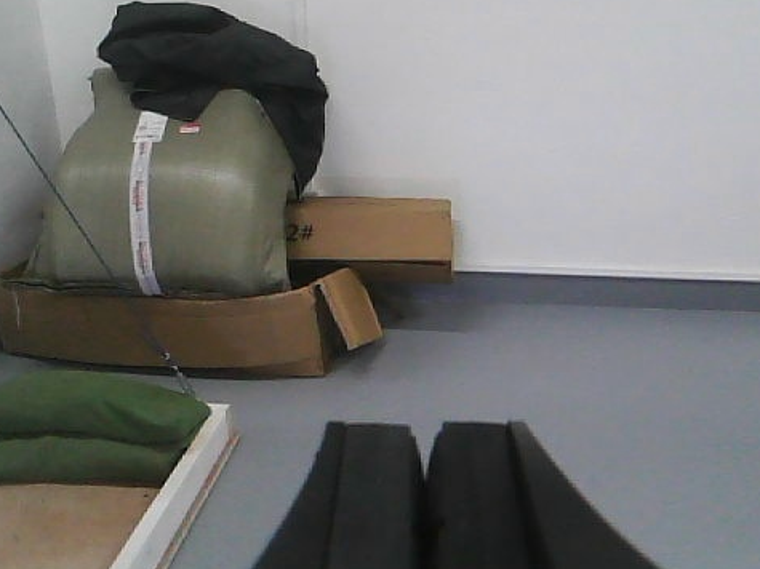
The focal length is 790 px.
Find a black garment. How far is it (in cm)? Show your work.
Location: (181, 51)
Endpoints: (113, 22), (324, 131)
Apparent size = sqrt((324 - 113)**2 + (131 - 22)**2) = 237 px
Real size ~ 60.5 cm
Depth = focal length * real size / apparent size = 790 * 60.5 / 237 = 201.7 cm
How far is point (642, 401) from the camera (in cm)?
193.0
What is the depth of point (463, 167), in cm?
237.9
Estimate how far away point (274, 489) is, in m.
1.600
